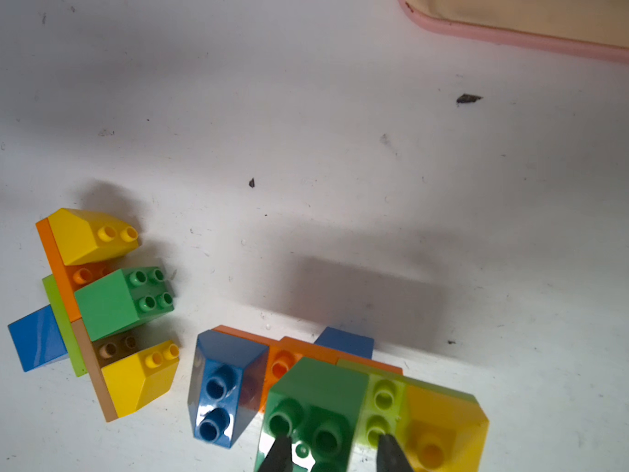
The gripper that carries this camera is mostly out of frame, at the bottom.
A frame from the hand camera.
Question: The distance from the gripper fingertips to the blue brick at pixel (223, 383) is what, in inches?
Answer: 2

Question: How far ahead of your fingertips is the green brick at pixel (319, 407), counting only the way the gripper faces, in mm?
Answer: 6

